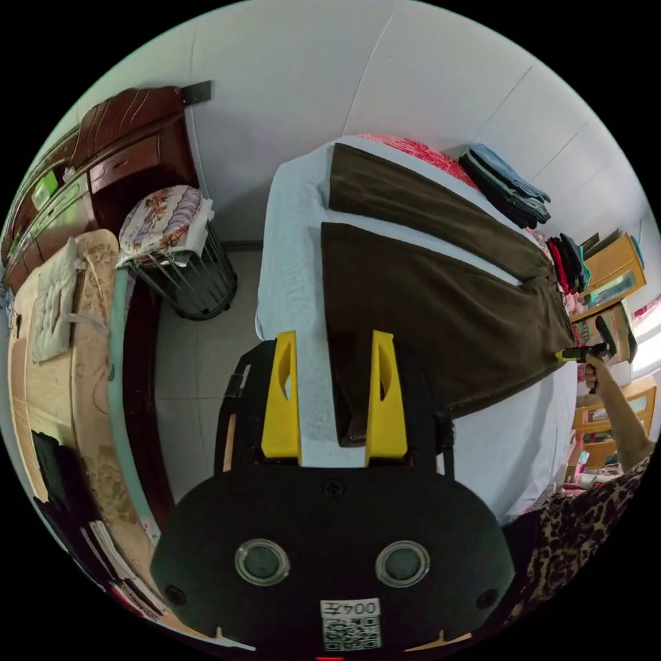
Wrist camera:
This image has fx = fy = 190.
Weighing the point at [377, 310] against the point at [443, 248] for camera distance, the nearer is the point at [377, 310].
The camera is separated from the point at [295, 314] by 22.6 cm.
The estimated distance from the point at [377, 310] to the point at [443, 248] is 22.8 cm.
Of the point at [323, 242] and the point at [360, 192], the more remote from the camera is the point at [360, 192].
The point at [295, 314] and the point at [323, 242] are 10.7 cm apart.
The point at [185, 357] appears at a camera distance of 86.5 cm.
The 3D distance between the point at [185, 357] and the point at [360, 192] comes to 108.7 cm.
